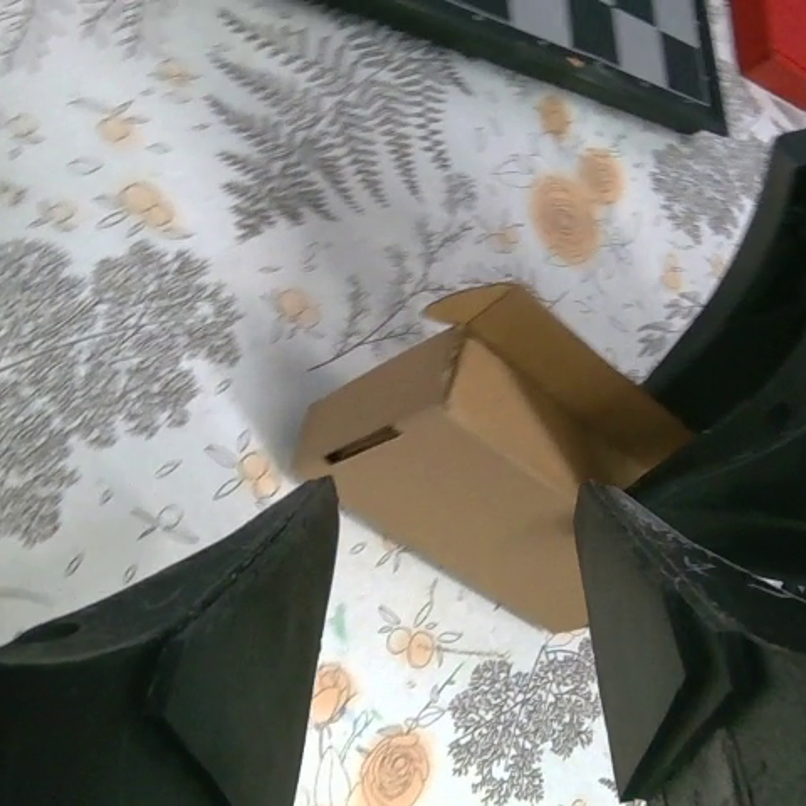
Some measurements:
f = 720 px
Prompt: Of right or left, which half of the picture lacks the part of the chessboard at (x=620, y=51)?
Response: left

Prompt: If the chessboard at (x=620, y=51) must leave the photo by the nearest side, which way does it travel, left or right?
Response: right

